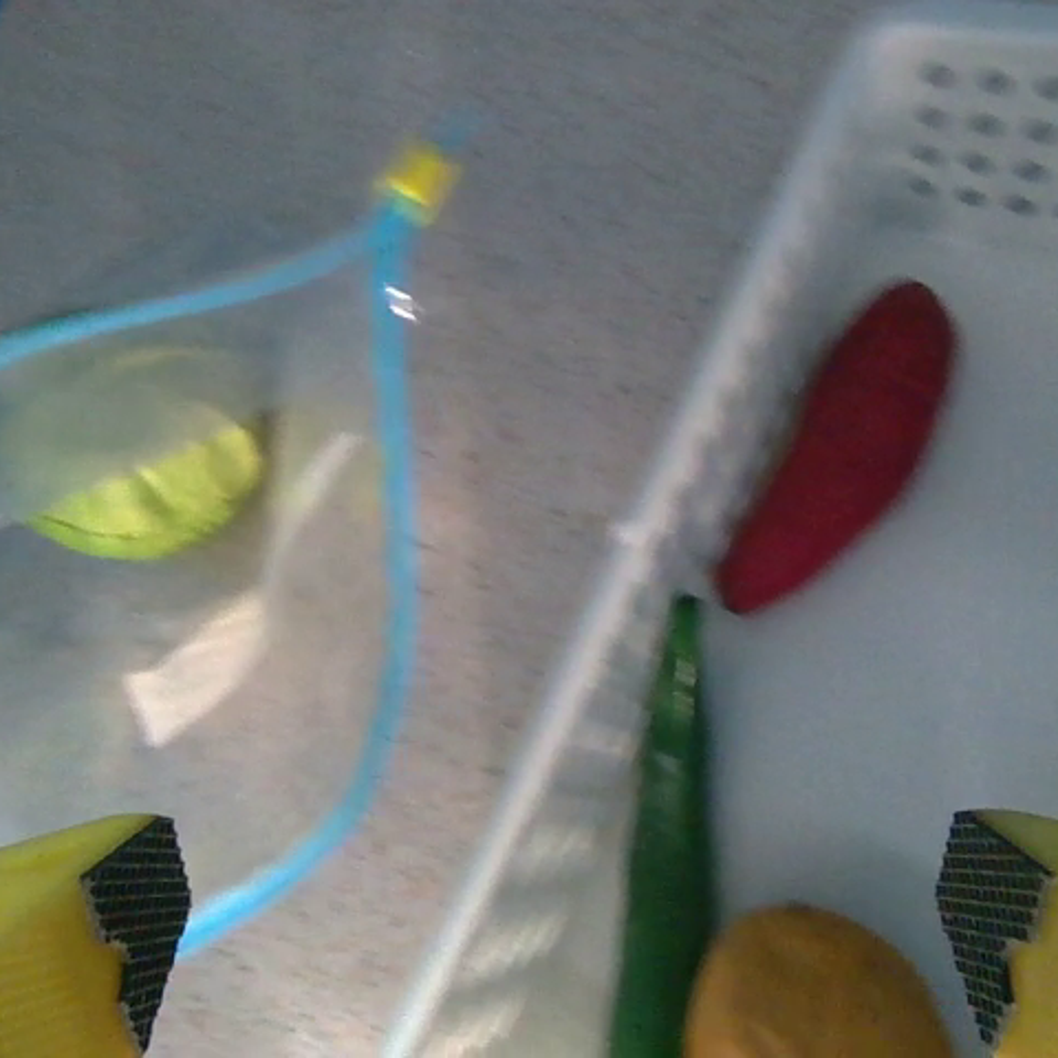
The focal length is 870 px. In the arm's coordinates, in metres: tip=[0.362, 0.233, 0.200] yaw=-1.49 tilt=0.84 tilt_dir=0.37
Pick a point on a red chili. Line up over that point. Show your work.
Red chili: at (865, 424)
Where the gripper would land: (747, 845)
Offset right in the image ≈ 0.046 m
Offset up in the image ≈ 0.115 m
Image right, in the arm's axes = (cos(yaw), sin(yaw)) = (cos(-1.49), sin(-1.49)) = (0.081, -0.997)
Image up, in the arm's axes = (-sin(yaw), cos(yaw)) = (0.997, 0.081)
Move = offset right · image right + offset up · image up = 0.046 · (0.081, -0.997) + 0.115 · (0.997, 0.081) = (0.118, -0.037) m
Goal = tip + move = (0.362, 0.233) + (0.118, -0.037) = (0.480, 0.196) m
Distance to move = √(0.118² + (-0.037)²) = 0.124 m
Lined up before moving (within 0.02 m)? 0.124 ≥ 0.02, so no
